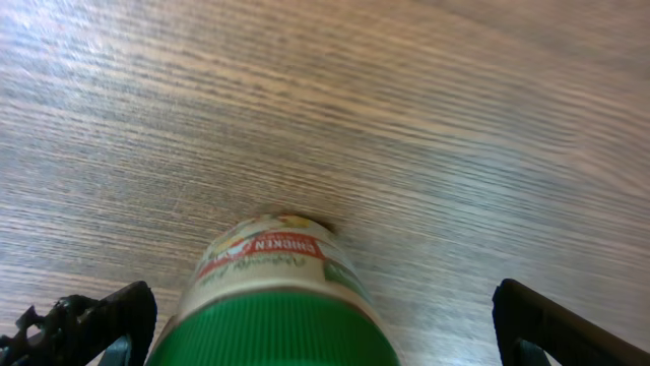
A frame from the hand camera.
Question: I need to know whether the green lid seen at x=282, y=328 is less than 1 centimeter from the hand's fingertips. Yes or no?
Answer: no

